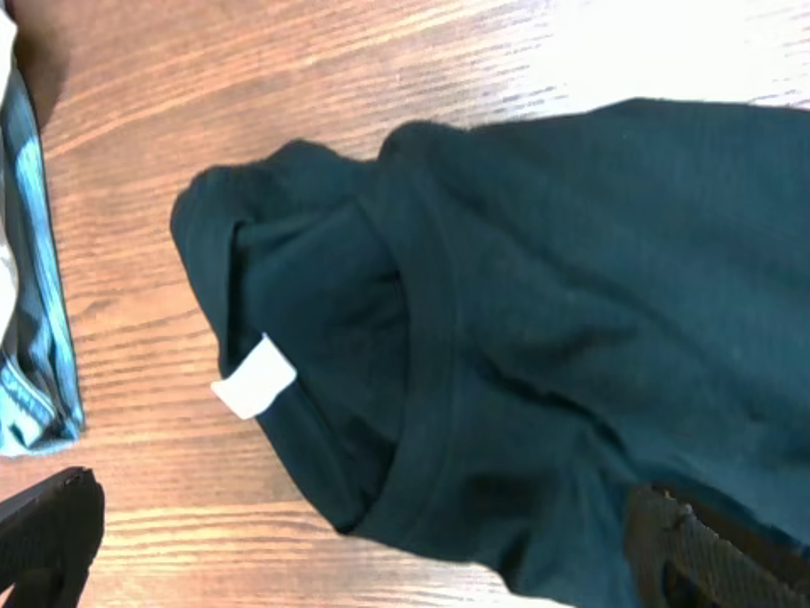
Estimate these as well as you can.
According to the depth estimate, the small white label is 26.8cm from the camera.
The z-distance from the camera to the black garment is 23.3cm.
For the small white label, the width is 2.3cm.
